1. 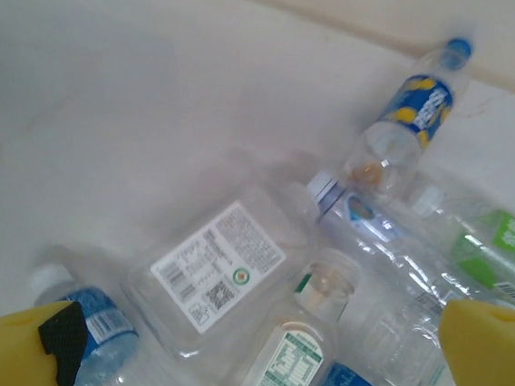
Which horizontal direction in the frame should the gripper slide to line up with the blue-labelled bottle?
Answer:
right
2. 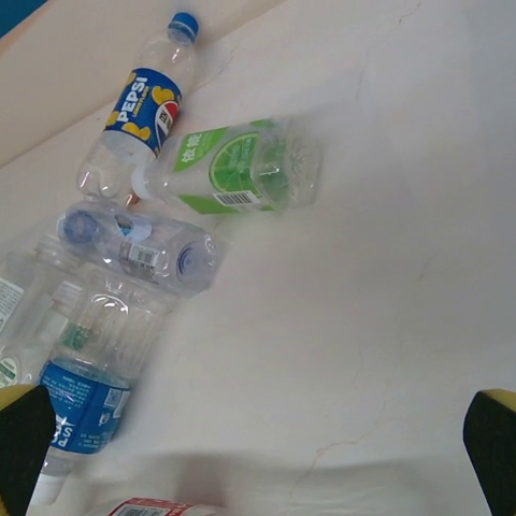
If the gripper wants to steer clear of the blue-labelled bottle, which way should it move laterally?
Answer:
right
